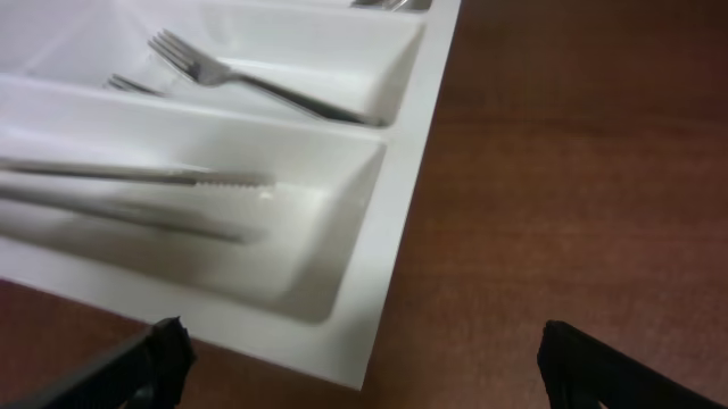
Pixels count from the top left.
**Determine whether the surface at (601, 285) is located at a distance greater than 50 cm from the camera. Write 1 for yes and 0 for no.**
0

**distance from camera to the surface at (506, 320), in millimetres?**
About 179 mm

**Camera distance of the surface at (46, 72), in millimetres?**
About 242 mm

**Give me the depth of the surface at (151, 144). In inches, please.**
About 9.3 in

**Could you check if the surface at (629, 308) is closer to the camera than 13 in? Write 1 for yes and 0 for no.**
1

